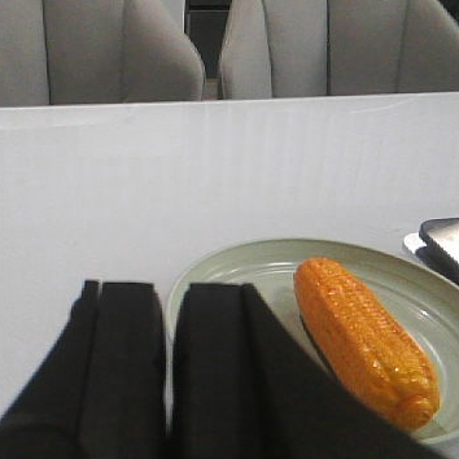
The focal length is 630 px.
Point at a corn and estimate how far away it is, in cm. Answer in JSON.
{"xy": [370, 350], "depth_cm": 33.5}
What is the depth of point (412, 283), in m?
0.44
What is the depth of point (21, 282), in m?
0.47
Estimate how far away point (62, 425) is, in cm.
7.3
